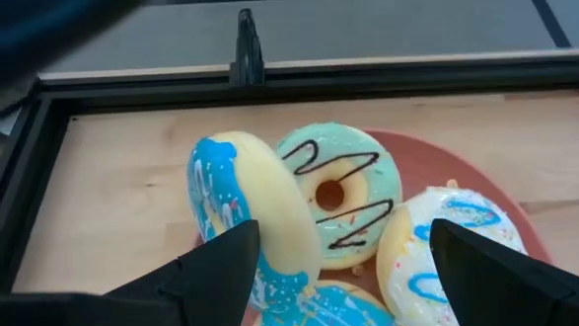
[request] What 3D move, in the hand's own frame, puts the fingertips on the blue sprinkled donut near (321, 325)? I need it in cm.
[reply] left by 0.9 / down by 6.2 / forward by 2.3
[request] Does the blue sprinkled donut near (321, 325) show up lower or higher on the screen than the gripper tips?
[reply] lower
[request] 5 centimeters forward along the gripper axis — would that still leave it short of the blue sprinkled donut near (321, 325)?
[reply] no
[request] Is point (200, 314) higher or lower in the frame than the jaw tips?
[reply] lower
